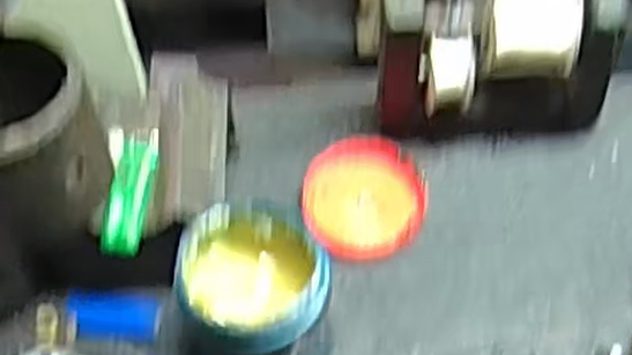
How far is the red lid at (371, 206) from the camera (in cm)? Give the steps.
Edges: (299, 198), (428, 198)
Physical size ≈ 9.5 cm
Apparent size = 428 − 299 = 129 px
Focal length ≈ 900 px
Distance from the camera = focal length × physical size ÷ apparent size = 900 × 9.5 ÷ 129 = 66.3 cm
